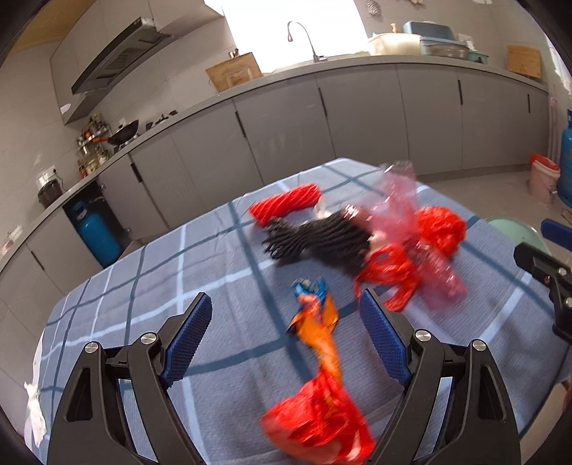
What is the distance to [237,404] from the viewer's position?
134mm

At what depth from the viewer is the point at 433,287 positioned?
0.14 meters

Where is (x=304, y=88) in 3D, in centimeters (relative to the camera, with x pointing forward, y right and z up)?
(89.2, 10.1, 70.2)

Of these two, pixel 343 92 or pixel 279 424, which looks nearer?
pixel 279 424

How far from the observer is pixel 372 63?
0.75m

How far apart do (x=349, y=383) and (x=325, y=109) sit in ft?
3.62

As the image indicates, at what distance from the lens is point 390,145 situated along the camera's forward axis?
1015 mm

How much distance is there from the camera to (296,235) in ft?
0.74

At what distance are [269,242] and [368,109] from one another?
1.03 metres

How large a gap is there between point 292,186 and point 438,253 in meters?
0.30

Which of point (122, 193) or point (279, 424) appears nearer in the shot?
point (279, 424)

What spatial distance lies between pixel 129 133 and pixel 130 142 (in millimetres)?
174

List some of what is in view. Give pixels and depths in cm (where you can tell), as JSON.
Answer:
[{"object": "blue checked tablecloth", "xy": [222, 271], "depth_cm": 26.9}, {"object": "crumpled red plastic bag", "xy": [443, 229], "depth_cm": 16.8}, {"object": "black mesh sleeve", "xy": [317, 239]}, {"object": "red foam net roll", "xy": [286, 205]}, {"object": "kitchen counter", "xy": [357, 64], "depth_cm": 77.3}, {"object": "clear pink plastic bag", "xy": [410, 222]}]

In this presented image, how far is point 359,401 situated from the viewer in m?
0.12

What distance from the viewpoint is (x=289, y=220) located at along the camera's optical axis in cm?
32.1

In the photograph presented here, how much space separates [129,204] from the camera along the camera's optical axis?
138.1 centimetres

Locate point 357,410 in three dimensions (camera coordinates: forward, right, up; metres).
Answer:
(0.102, 0.047, -0.112)

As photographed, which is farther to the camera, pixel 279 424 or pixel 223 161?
pixel 223 161
